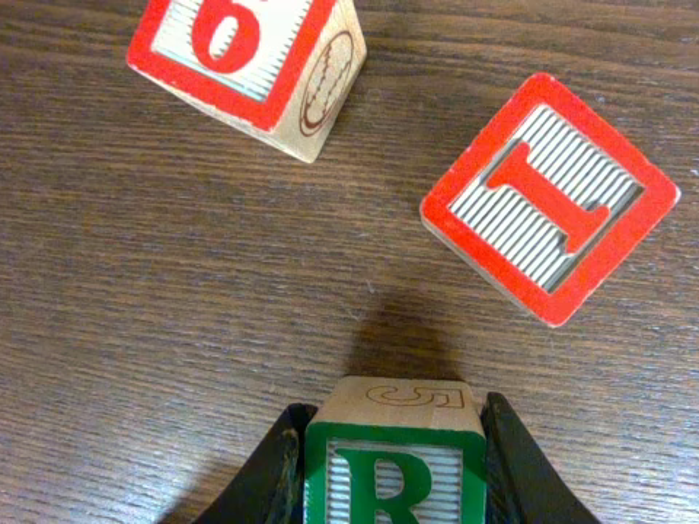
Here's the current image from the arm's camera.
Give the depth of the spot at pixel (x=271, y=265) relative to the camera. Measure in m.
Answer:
0.117 meters.
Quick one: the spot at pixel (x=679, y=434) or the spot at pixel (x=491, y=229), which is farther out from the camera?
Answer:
The spot at pixel (x=679, y=434).
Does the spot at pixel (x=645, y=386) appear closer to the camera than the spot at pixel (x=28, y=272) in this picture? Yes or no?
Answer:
Yes.
